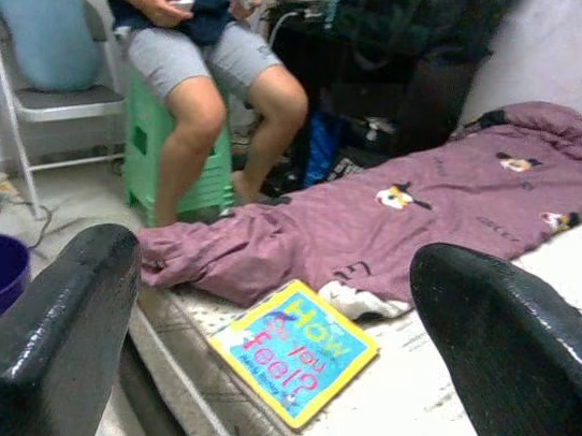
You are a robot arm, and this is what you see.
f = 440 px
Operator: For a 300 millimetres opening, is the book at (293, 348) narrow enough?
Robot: yes
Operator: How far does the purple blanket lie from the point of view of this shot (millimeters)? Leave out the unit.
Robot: 1081
